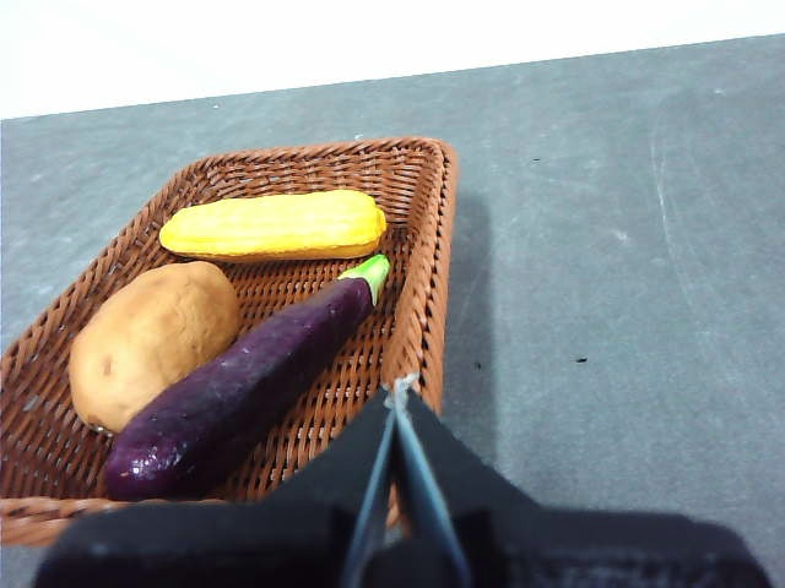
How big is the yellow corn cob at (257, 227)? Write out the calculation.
True span ≈ 13.2 cm
Edges: (160, 231), (385, 222)
Span in pixels = √((385 − 160)² + (231 − 222)²) = 225 px
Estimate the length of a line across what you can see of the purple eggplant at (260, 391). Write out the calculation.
True span ≈ 3.7 cm
Edges: (226, 352), (281, 416)
Span in pixels = √((281 − 226)² + (416 − 352)²) = 84 px
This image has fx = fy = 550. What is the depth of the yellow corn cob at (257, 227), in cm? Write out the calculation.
Distance = focal length × true span / span in pixels = 550 × 13.2 / 225 = 32.3 cm
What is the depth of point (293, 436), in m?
0.251
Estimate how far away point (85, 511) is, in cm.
17.2
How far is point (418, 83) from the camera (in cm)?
66.1
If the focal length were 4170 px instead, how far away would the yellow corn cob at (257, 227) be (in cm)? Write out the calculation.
Distance = focal length × true span / span in pixels = 4170 × 13.2 / 225 = 244.6 cm
